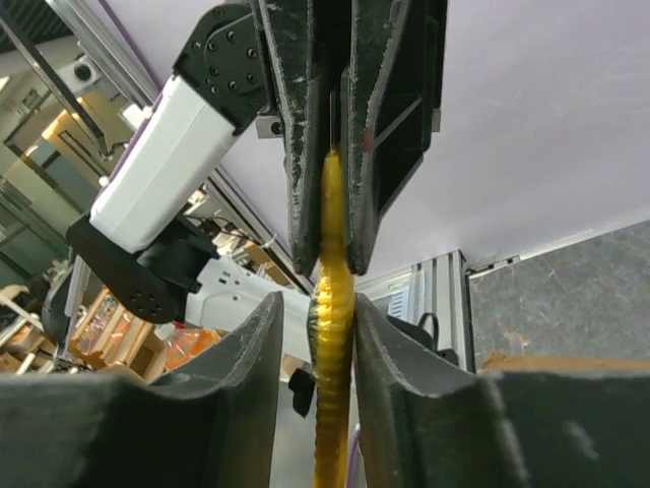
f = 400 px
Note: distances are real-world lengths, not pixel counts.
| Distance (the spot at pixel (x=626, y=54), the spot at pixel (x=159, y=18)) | 603mm |
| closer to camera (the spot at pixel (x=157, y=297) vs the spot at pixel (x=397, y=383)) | the spot at pixel (x=397, y=383) |
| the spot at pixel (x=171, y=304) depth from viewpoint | 368mm |
